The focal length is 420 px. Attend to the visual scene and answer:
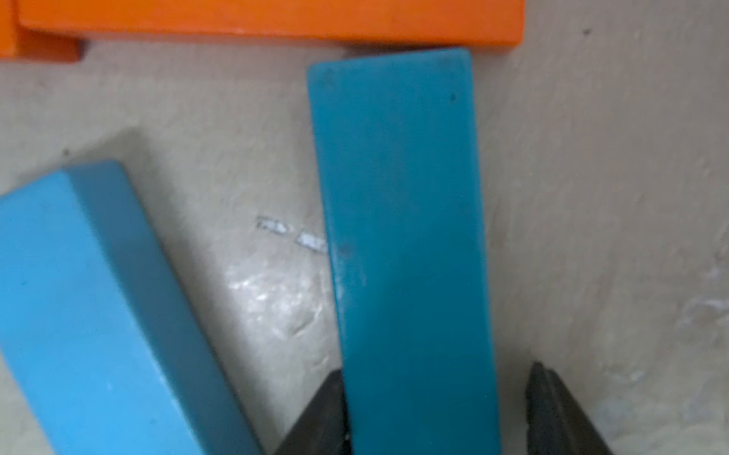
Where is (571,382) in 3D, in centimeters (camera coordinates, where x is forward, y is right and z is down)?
(9.7, 4.8, 3.3)

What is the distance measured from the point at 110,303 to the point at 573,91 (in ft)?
0.327

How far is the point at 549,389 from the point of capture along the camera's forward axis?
0.086 m

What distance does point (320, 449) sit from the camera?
0.273 ft

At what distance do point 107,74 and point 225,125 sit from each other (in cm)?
2.7

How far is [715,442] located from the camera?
0.094 meters

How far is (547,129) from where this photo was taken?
84mm

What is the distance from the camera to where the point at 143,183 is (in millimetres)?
104

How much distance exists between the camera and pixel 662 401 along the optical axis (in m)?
0.094

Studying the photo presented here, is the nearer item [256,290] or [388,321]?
[388,321]

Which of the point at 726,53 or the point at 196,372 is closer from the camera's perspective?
the point at 726,53

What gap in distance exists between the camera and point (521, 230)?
0.090 metres

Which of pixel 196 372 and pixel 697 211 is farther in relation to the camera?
pixel 196 372

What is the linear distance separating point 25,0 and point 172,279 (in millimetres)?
56

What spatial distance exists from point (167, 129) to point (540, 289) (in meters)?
0.088

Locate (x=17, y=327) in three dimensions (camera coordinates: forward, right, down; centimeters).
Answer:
(9.8, -6.4, 1.6)

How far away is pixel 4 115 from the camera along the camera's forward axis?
0.106m
